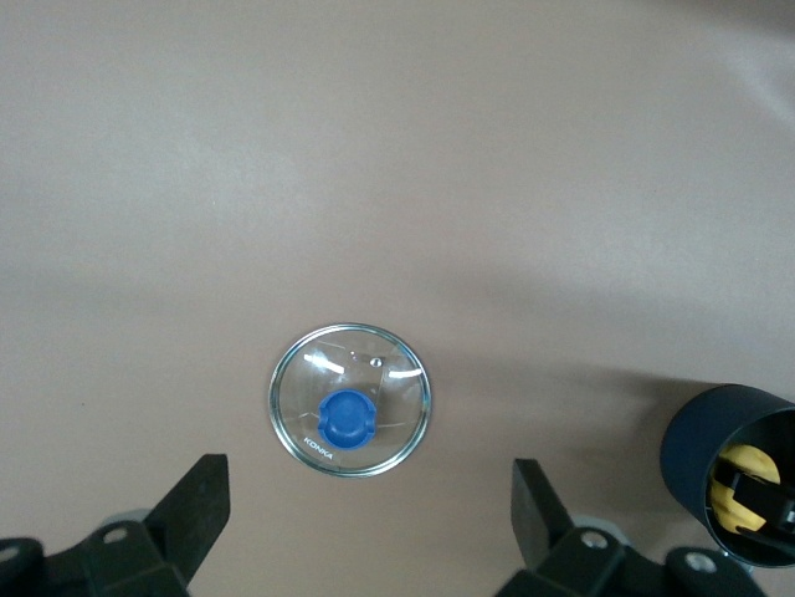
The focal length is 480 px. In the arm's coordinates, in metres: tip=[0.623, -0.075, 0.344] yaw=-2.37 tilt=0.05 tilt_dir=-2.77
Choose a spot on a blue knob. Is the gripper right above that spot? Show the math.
Blue knob: at (345, 425)
Spot straight below the gripper: (375, 327)
Error right in the image ≈ -0.031 m
Error up in the image ≈ -0.090 m
Image right, in the arm's axes = (cos(yaw), sin(yaw)) = (cos(-2.37), sin(-2.37)) = (-0.717, -0.697)
Image up, in the arm's axes = (-sin(yaw), cos(yaw)) = (0.697, -0.717)
Move = error right × image right + error up × image up = -0.031 × (-0.717, -0.697) + (-0.090) × (0.697, -0.717) = (-0.041, 0.086) m
New position = tip + move = (0.623, -0.075) + (-0.041, 0.086) = (0.582, 0.011) m
Distance to move = √((-0.041)² + 0.086²) = 0.095 m
Lined up (within 0.02 m)? 0.095 ≥ 0.02, so no
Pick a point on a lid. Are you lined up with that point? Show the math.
Lid: at (349, 386)
Spot straight below the gripper: (375, 327)
Error right in the image ≈ -0.030 m
Error up in the image ≈ -0.063 m
Image right, in the arm's axes = (cos(yaw), sin(yaw)) = (cos(-2.37), sin(-2.37)) = (-0.717, -0.697)
Image up, in the arm's axes = (-sin(yaw), cos(yaw)) = (0.697, -0.717)
Move = error right × image right + error up × image up = -0.030 × (-0.717, -0.697) + (-0.063) × (0.697, -0.717) = (-0.022, 0.066) m
New position = tip + move = (0.623, -0.075) + (-0.022, 0.066) = (0.601, -0.009) m
Distance to move = √((-0.022)² + 0.066²) = 0.070 m
Lined up (within 0.02 m)? 0.070 ≥ 0.02, so no
